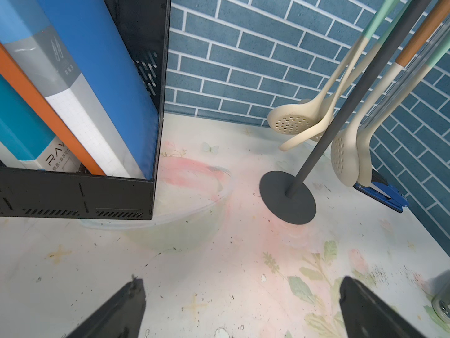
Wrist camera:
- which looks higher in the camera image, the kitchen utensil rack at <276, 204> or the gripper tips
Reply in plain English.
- The kitchen utensil rack at <276, 204> is higher in the camera image.
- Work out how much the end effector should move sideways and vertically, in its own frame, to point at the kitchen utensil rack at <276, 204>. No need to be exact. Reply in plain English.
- The alignment correction needed for the kitchen utensil rack at <276, 204> in the gripper frame is 7 centimeters right and 18 centimeters down.
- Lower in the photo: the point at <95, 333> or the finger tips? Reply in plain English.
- The point at <95, 333> is lower in the photo.
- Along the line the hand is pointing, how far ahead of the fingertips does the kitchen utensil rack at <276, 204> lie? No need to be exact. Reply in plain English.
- The kitchen utensil rack at <276, 204> is 30 centimeters ahead.
